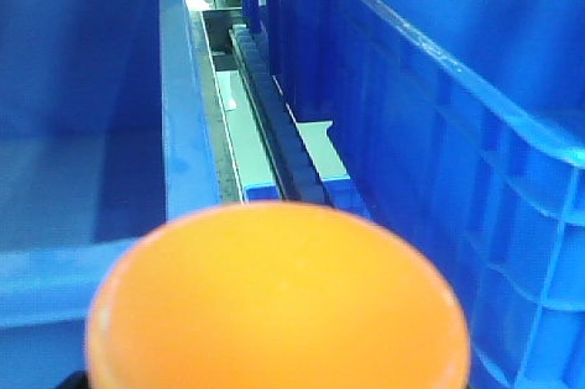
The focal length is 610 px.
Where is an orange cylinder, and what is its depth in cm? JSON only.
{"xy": [276, 362], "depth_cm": 7.3}
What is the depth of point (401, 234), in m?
0.453
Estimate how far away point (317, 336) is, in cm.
7.6
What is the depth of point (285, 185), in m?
0.548
